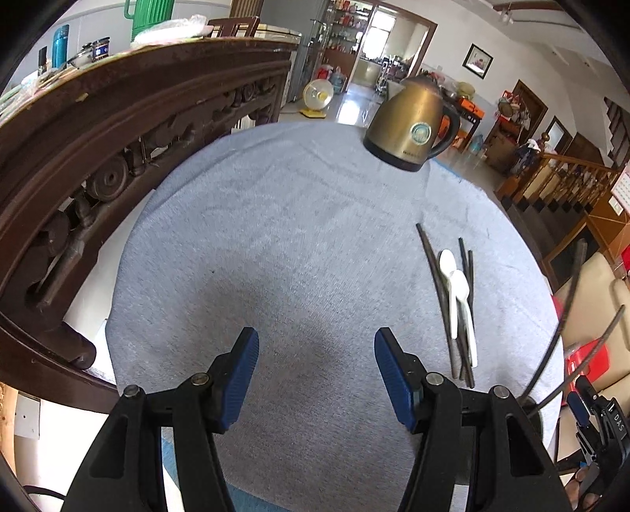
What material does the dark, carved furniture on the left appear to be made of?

It appears to be made of wood.

Please report the distance between the lens and the grey cloth at <275, 236>. Don't use digits.

Twenty-eight centimetres

how far away is the bronze electric kettle at <413, 126> from the camera in this shot
Don't use digits.

Forty-one centimetres

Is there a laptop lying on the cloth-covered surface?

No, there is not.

Give me the difference in range between the spot at <182, 173> and the spot at <120, 239>, the first being farther. Don't use digits.

Six centimetres

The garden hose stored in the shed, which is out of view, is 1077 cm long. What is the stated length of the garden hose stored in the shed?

The garden hose is stated to be 1077 cm long.

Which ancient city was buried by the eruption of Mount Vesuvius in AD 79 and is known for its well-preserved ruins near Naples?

The city was Pompeii.

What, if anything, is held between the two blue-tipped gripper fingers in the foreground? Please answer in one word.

Nothing

